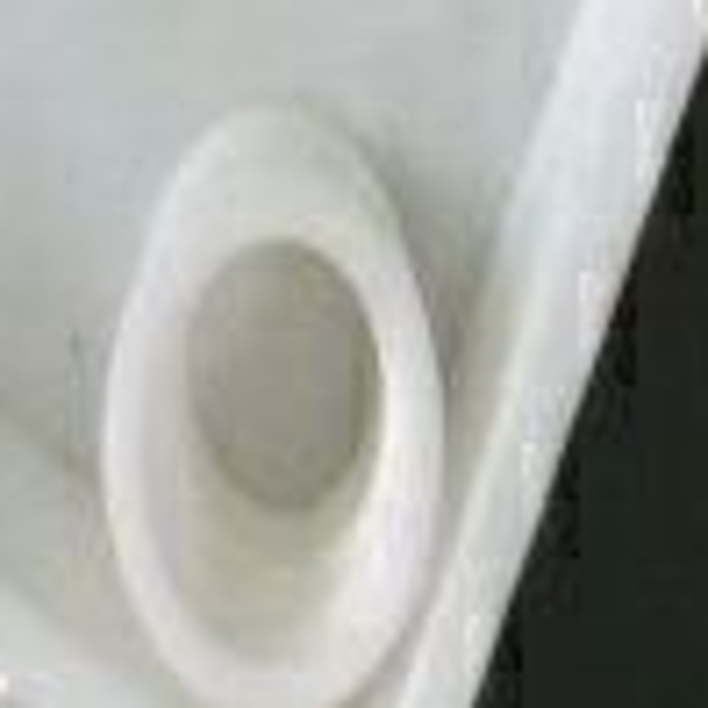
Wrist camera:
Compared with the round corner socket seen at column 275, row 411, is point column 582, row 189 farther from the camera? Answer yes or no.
no
